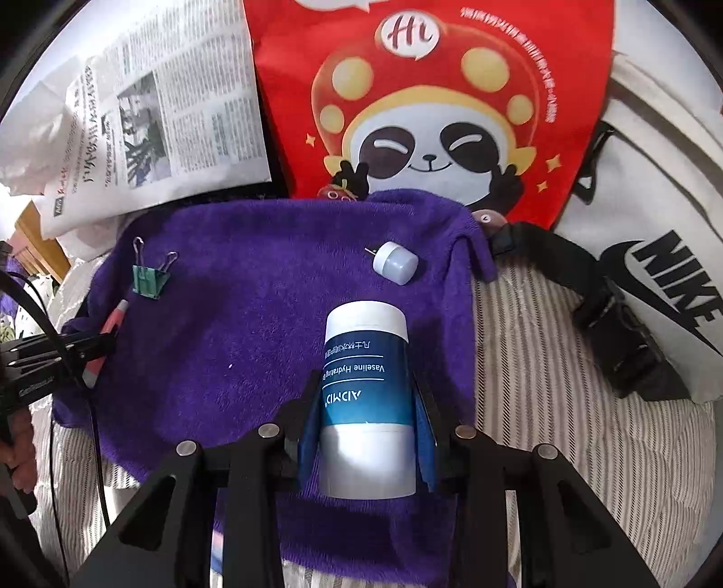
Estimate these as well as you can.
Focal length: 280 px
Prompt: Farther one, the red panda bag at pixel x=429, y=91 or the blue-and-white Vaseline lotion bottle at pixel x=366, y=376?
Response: The red panda bag

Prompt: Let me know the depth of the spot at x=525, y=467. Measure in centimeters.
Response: 6.2 cm

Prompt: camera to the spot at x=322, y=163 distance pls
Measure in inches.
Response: 7.1 in

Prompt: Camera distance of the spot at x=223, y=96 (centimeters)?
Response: 13.3 cm

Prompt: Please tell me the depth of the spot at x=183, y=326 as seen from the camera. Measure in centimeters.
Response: 17.7 cm

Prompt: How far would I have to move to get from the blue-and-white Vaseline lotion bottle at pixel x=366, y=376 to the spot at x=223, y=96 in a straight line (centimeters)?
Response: 20.2 cm

